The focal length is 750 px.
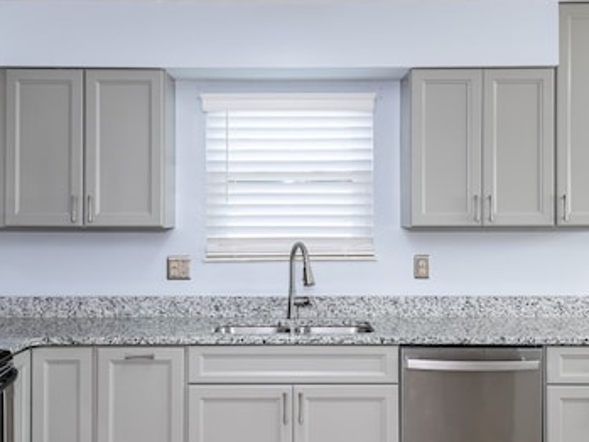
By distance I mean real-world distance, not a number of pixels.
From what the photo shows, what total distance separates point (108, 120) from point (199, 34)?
0.58 meters

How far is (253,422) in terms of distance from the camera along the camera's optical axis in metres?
3.08

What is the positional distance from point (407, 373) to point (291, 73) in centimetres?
152

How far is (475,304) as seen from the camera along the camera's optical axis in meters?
3.71

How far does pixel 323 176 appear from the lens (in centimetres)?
379

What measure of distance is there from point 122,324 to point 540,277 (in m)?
2.06

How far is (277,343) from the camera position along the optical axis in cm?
309

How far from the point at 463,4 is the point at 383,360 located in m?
1.68

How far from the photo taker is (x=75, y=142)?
3.46 meters

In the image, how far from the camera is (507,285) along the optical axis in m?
3.74

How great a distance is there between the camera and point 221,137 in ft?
12.4

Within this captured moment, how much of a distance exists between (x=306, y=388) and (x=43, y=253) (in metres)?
1.55

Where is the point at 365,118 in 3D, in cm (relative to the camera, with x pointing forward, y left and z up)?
(380, -35, 51)

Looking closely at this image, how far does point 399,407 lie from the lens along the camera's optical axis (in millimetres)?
3078

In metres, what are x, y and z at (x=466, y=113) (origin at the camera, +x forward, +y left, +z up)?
(3.48, -0.79, 0.49)

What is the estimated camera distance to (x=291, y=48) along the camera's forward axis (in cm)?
351

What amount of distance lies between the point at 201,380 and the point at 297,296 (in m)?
0.80

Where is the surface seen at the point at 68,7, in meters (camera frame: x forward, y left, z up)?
(3.52, 1.04, 0.98)
